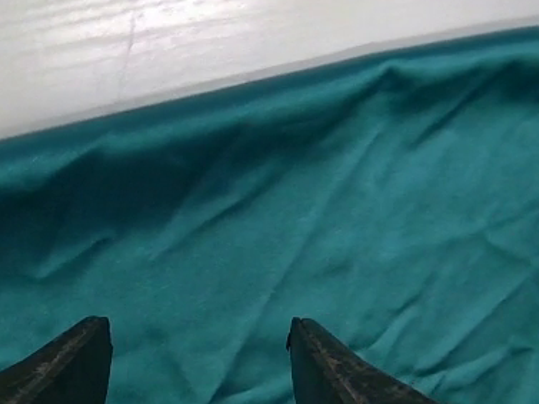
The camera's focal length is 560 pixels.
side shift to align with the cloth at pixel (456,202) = Right 11.6 centimetres.
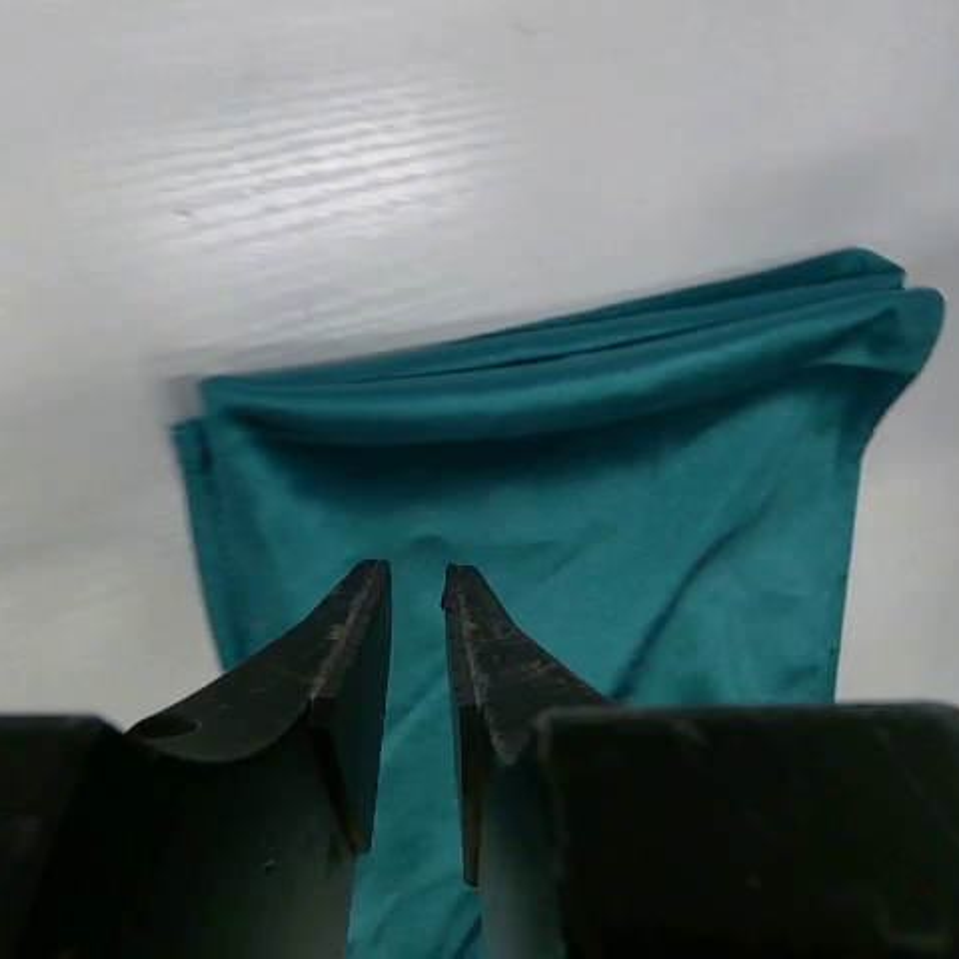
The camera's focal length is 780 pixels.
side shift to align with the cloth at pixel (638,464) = Right 6.6 centimetres.
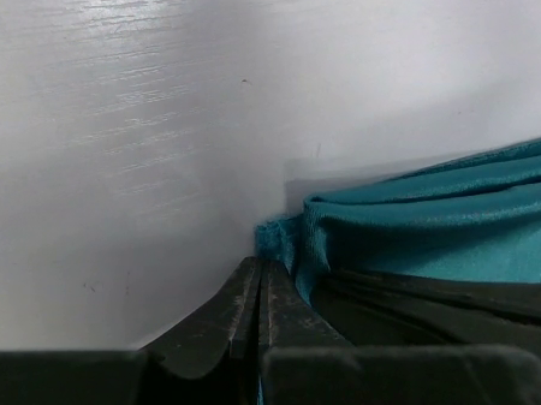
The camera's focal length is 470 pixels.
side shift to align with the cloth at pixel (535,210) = Right 11.2 centimetres.
